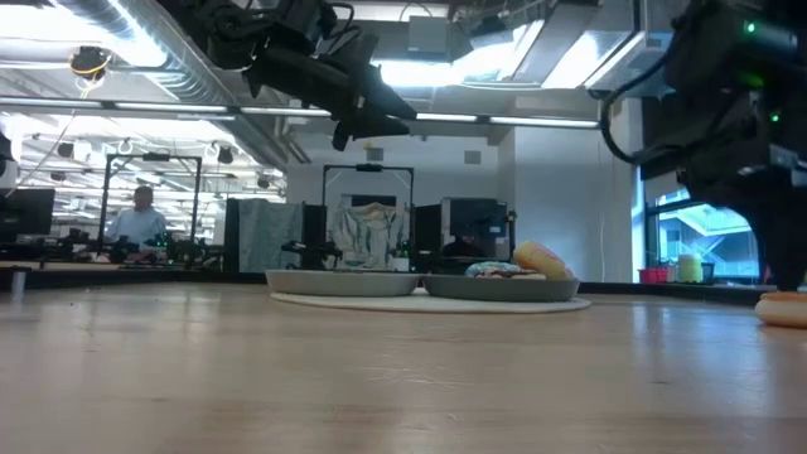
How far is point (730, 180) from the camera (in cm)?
36.8
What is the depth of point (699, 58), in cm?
31.8
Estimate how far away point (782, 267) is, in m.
0.31
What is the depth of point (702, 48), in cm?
31.6
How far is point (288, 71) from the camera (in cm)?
51.2
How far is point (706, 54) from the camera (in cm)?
31.2
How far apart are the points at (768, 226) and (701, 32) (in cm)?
15.9
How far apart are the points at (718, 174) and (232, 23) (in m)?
0.50
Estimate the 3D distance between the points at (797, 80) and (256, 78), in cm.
53.2
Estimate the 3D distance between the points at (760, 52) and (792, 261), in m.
0.16
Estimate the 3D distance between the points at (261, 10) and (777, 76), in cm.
51.7
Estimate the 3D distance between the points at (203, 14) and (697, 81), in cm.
50.1
